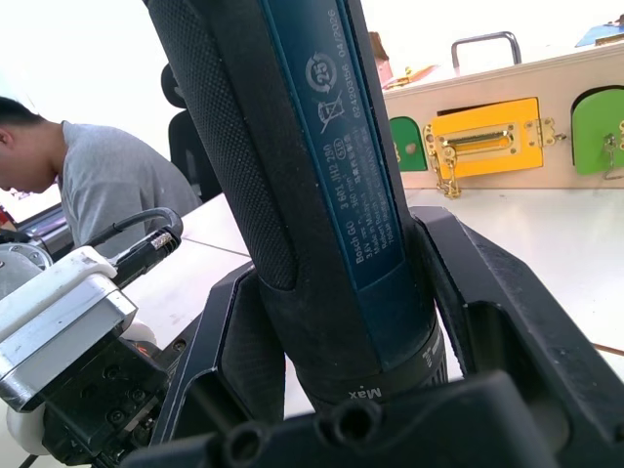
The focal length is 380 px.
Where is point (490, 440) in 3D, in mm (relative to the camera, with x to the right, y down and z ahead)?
(19, 21, 40)

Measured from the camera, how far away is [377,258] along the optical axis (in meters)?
0.069

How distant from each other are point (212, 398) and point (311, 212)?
3.4cm

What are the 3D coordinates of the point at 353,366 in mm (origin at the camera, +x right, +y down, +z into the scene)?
(8, 26, 75)

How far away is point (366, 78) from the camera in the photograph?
6.2 centimetres

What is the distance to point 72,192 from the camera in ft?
2.772

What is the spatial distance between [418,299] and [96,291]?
9.3 cm

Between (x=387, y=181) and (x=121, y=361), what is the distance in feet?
0.451

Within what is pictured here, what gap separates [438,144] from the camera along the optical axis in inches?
16.00

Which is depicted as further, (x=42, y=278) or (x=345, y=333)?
(x=42, y=278)

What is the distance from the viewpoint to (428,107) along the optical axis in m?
0.411

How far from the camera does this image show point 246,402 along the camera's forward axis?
0.210 ft

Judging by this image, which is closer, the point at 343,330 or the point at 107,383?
the point at 343,330

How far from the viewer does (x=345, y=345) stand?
0.073 m

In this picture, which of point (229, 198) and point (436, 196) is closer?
point (229, 198)

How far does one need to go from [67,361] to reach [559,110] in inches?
15.72

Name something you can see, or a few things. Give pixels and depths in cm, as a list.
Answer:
- person [96, 185]: 83.5 cm

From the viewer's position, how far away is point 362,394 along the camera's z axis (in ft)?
0.254
